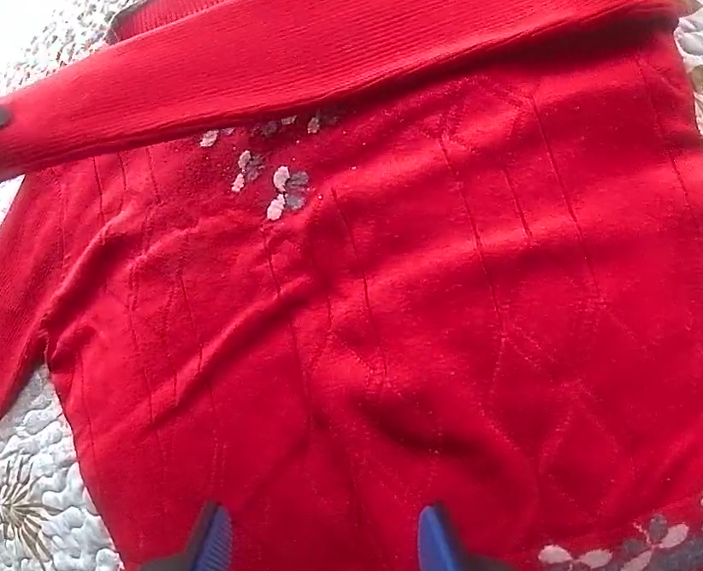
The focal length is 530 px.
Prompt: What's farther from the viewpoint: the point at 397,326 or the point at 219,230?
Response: the point at 219,230

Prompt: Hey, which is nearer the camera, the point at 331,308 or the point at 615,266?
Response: the point at 615,266

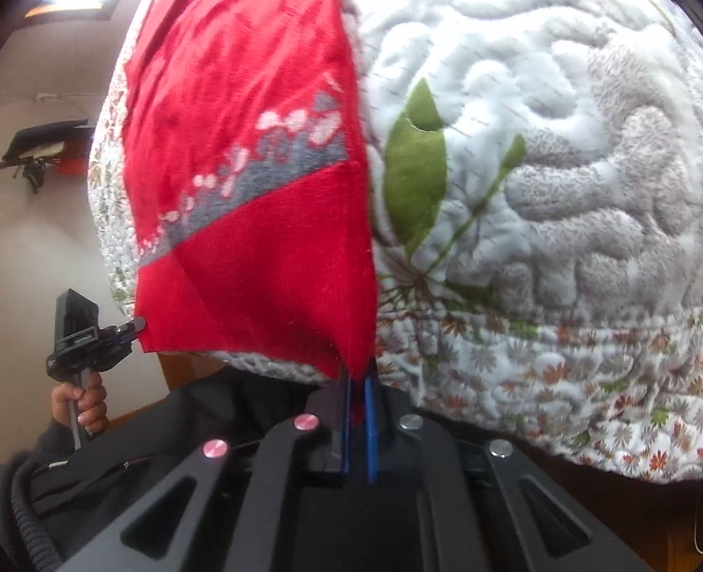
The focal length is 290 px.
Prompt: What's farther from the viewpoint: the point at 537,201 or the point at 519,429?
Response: the point at 519,429

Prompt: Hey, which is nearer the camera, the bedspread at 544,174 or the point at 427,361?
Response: the bedspread at 544,174

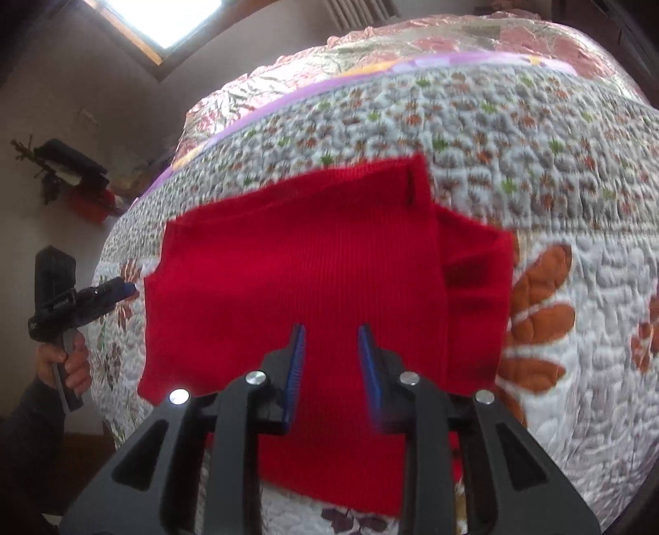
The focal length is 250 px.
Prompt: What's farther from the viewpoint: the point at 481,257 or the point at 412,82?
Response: the point at 412,82

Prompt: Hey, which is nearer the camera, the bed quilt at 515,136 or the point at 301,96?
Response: the bed quilt at 515,136

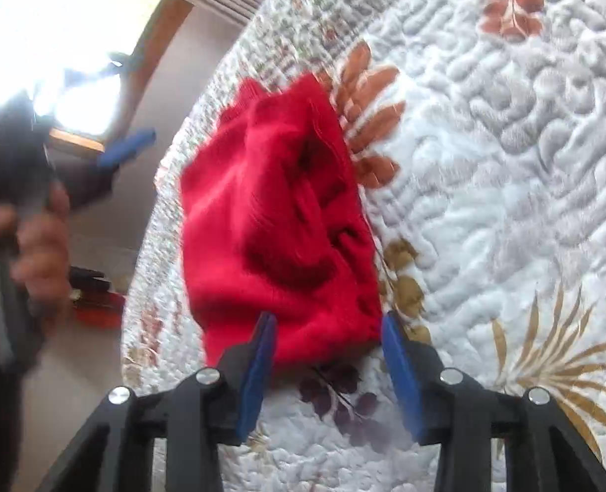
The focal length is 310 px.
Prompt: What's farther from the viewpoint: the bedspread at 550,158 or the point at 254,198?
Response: the point at 254,198

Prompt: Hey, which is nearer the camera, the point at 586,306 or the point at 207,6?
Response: the point at 586,306

